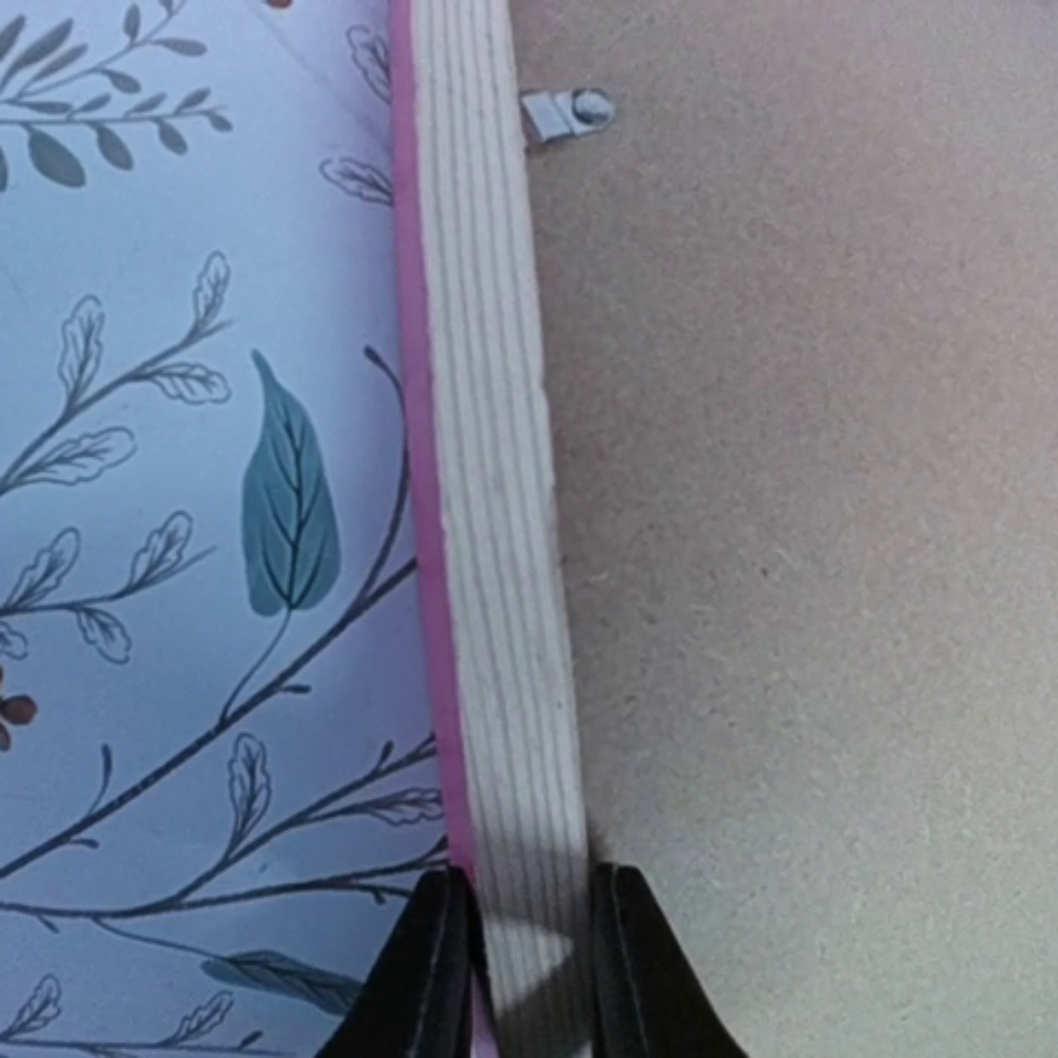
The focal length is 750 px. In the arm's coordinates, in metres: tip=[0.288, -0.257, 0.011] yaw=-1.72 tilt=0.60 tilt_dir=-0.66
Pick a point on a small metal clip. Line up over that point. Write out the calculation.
Small metal clip: pixel (575, 111)
Going straight down, the gripper lands at: (530, 900)
Error right in the image ≈ 0.008 m
Error up in the image ≈ 0.114 m
Image right, in the arm's axes = (cos(yaw), sin(yaw)) = (cos(-1.72), sin(-1.72)) = (-0.149, -0.989)
Image up, in the arm's axes = (-sin(yaw), cos(yaw)) = (0.989, -0.149)
Move = error right × image right + error up × image up = 0.008 × (-0.149, -0.989) + 0.114 × (0.989, -0.149) = (0.112, -0.025) m
Target = tip + move = (0.288, -0.257) + (0.112, -0.025) = (0.400, -0.282) m
Length of the move = √(0.112² + (-0.025)²) = 0.115 m
Already lined up (within 0.02 m)? 0.115 ≥ 0.02, so no
